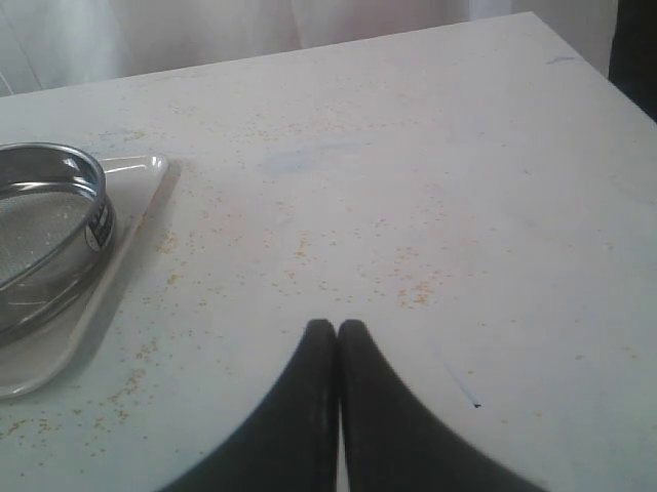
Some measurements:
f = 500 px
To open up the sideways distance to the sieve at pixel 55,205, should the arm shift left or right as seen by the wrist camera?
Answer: right
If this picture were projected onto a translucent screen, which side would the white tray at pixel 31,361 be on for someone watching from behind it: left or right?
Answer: right
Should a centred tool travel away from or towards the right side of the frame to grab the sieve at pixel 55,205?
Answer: away from
